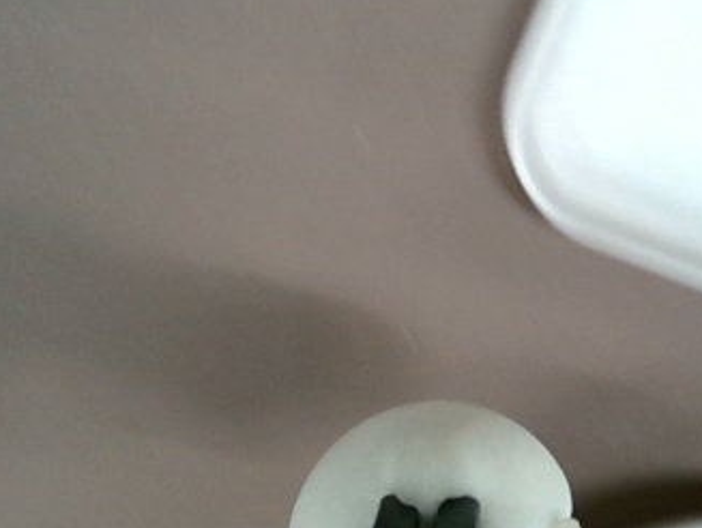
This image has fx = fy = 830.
In the depth comparison of pixel x=690, y=76 and the bun at x=426, y=481, the closer one is the bun at x=426, y=481.
The difference in camera distance, pixel x=228, y=447 minus pixel x=466, y=22, is 4 cm.
Pixel x=50, y=267 lies at a distance from the bun at x=426, y=481 of about 13 cm.
Straight-line distance, pixel x=466, y=22 to pixel x=228, y=447: 14 cm.
Pixel x=608, y=69 appears at a camera distance of 22 cm.
